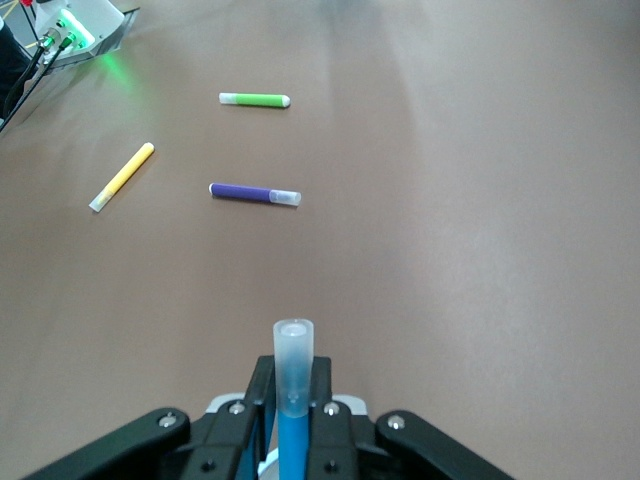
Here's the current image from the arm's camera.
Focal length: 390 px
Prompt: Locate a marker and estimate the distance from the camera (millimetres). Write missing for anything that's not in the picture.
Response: (293, 360), 143 millimetres

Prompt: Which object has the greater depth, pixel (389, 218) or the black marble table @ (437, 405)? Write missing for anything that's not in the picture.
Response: missing

